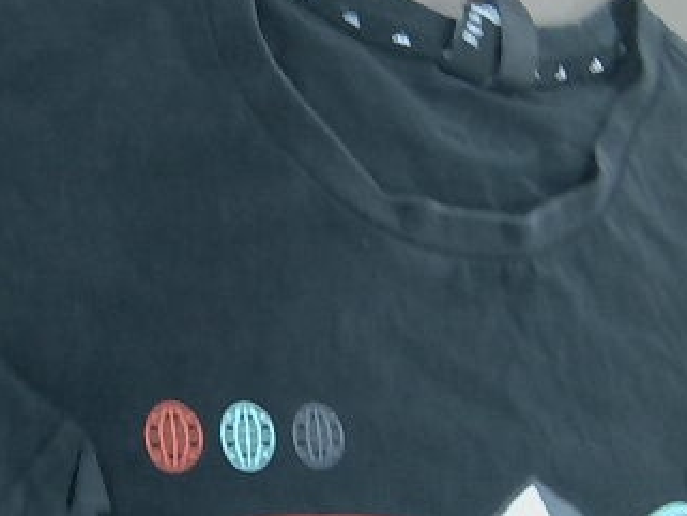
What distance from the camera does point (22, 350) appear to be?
248 mm

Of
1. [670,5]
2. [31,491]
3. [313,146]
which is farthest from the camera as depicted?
[670,5]

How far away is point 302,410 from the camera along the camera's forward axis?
0.953ft

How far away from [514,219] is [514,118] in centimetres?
4.5

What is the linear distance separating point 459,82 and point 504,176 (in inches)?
1.48

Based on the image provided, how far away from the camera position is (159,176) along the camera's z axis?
28.5 centimetres

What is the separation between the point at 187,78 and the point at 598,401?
0.592 ft

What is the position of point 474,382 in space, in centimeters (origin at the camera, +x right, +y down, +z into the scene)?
(4.2, 4.0, 32.9)

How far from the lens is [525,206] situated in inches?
14.41

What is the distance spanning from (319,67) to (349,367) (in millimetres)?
101

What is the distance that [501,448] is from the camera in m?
0.328

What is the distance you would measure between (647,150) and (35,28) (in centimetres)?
24.8

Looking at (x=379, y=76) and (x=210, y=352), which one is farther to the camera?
(x=379, y=76)

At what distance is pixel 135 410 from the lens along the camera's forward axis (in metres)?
0.261

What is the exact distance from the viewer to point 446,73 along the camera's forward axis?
1.199 ft

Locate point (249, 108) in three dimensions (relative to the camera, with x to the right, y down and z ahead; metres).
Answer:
(-0.029, -0.046, 0.306)

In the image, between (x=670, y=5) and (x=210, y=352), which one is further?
(x=670, y=5)

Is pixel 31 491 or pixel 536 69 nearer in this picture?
pixel 31 491

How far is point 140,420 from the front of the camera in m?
0.261

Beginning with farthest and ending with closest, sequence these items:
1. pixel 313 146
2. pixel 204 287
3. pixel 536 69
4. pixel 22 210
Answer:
pixel 536 69, pixel 313 146, pixel 204 287, pixel 22 210

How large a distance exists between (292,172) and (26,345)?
102 millimetres

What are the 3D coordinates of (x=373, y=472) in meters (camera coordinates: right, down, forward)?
(0.009, 0.064, 0.298)

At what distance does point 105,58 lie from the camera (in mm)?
286
